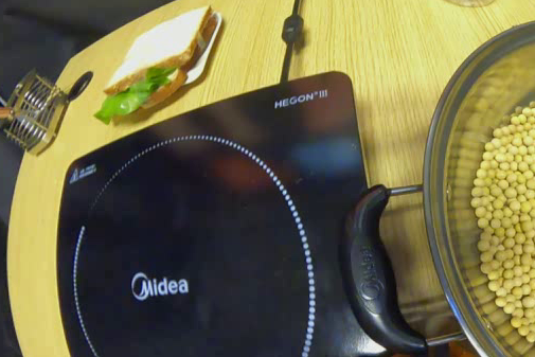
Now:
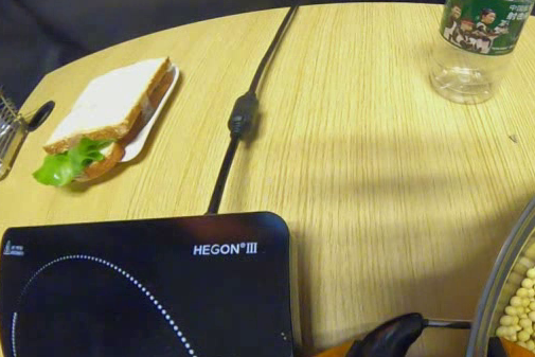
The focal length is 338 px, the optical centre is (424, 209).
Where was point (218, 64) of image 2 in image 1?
[254, 5]
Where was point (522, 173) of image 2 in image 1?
hidden
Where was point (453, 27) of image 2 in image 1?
out of view
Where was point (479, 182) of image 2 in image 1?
hidden
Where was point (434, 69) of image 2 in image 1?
out of view
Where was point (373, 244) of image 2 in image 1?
[415, 104]
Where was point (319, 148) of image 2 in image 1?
[360, 47]
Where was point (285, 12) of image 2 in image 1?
out of view
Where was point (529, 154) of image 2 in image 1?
hidden
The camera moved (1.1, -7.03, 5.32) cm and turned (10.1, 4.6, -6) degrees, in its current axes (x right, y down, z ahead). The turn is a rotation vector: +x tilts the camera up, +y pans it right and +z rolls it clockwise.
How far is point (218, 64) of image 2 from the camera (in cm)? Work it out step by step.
In image 1: (254, 5)
Lens distortion: too large to triangulate
Estimated depth ≈ 26.1 cm
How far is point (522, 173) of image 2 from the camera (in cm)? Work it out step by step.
In image 1: hidden, so can't triangulate
Estimated depth ≈ 24.3 cm
